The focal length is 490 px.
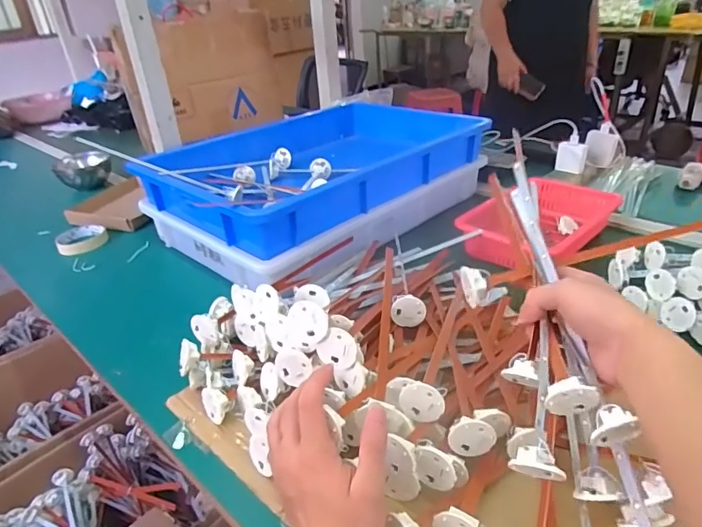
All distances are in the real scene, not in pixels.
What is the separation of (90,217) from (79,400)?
71.0 centimetres

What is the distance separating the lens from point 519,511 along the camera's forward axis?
0.41 metres

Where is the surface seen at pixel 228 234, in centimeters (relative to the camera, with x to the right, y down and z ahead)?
(-16.7, -3.9, 66.6)

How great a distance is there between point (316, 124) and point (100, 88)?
1.22 meters

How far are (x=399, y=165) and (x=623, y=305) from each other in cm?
47.2

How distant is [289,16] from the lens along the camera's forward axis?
2.55m

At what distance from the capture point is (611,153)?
36.77 inches

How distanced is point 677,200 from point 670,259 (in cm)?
37.1

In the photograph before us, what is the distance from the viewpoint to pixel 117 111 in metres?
1.63

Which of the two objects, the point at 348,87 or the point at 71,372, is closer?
the point at 71,372

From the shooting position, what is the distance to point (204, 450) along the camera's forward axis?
18.94 inches

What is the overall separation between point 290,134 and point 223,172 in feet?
0.76

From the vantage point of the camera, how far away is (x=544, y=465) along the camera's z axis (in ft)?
1.13

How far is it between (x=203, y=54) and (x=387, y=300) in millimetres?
900

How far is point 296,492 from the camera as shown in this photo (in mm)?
370

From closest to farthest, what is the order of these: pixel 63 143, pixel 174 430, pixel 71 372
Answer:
pixel 174 430, pixel 71 372, pixel 63 143

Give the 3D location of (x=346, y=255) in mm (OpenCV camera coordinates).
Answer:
(-7, -13, 739)

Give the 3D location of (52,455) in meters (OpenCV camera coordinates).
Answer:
(-0.610, 0.393, 1.003)

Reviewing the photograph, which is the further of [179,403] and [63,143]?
[63,143]

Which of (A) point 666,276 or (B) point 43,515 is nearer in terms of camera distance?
(A) point 666,276

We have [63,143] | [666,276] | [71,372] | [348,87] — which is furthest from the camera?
[348,87]

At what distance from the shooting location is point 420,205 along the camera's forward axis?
84.5cm

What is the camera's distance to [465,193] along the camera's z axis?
929 millimetres
